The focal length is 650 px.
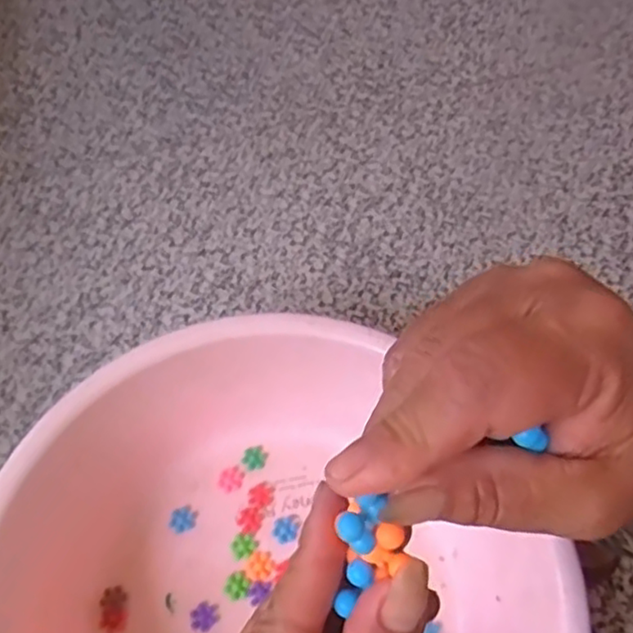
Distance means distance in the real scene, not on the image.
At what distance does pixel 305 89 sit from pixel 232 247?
1.172ft

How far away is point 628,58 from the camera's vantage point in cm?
116.0

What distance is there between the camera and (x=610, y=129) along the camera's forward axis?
1050mm

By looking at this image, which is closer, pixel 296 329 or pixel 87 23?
pixel 296 329

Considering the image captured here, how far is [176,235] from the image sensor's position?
3.000ft

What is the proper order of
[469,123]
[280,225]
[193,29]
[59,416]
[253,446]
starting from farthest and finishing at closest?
[193,29] → [469,123] → [280,225] → [253,446] → [59,416]

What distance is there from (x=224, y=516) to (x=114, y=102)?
0.708 meters

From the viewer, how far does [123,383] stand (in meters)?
0.624

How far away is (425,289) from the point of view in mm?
873

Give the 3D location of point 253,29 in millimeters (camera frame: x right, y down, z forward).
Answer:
(-113, -520, 1181)

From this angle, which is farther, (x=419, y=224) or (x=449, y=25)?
(x=449, y=25)

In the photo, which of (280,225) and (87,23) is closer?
(280,225)

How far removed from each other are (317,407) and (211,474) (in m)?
0.141

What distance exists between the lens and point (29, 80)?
1087mm

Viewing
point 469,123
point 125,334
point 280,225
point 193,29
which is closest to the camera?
point 125,334

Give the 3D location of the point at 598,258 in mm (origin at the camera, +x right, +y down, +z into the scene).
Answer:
(391, -80, 904)

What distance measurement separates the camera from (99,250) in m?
0.896

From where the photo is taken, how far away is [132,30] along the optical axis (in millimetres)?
1172

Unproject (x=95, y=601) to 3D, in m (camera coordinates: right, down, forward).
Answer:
(-0.221, 0.285, 0.652)

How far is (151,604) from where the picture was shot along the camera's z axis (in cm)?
66.0

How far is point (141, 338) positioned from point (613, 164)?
0.752m

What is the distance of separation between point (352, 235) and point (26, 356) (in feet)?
1.495

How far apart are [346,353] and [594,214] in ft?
1.699
